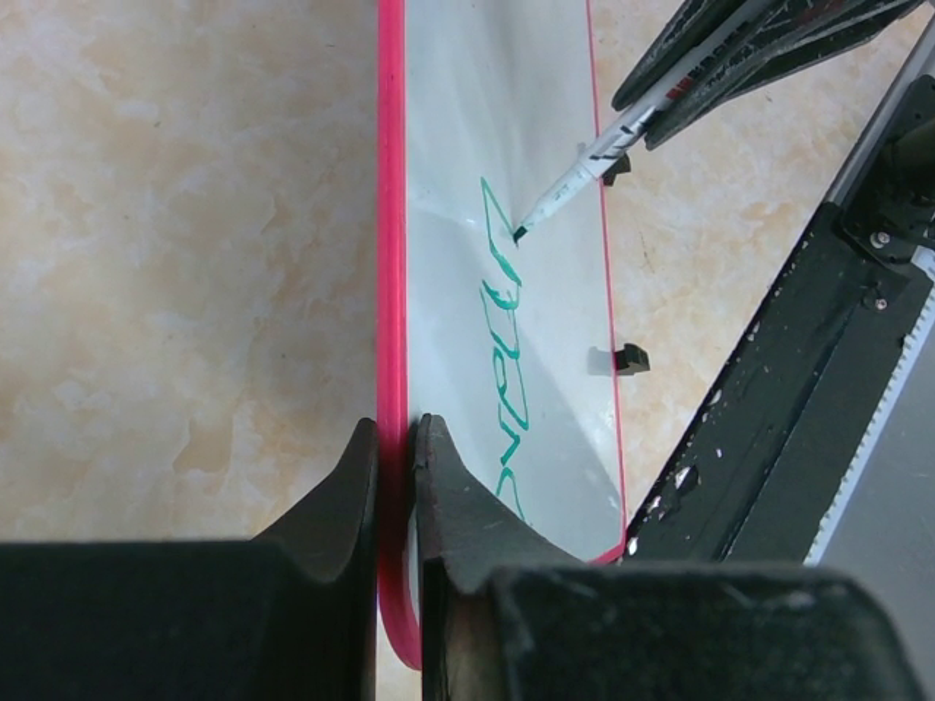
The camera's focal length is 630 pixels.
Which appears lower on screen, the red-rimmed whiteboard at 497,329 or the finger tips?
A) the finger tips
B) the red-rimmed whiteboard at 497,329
A
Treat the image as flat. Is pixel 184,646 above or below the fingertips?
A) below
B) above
A
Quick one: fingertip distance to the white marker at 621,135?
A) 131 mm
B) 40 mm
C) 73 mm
A
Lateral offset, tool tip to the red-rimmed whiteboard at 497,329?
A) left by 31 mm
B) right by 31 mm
B
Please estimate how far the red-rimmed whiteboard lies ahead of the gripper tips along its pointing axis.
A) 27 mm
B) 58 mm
B
